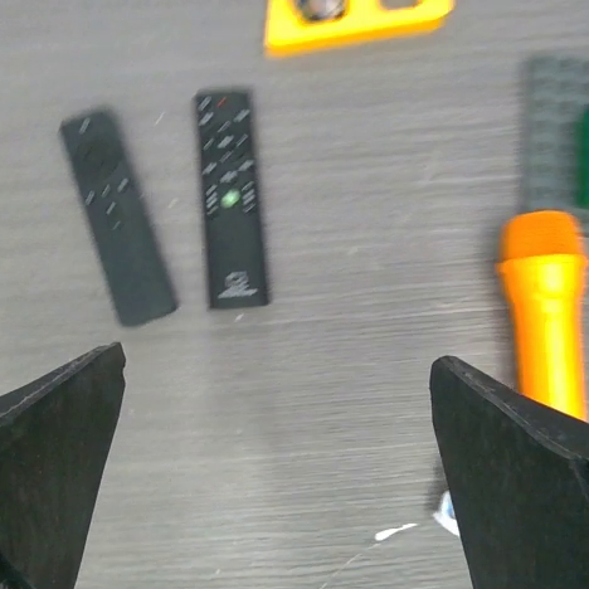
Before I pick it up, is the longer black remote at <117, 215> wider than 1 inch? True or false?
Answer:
true
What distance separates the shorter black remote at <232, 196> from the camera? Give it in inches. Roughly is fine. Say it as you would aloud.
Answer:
fourteen inches
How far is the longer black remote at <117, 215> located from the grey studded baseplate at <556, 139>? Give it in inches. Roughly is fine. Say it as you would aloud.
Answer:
twelve inches
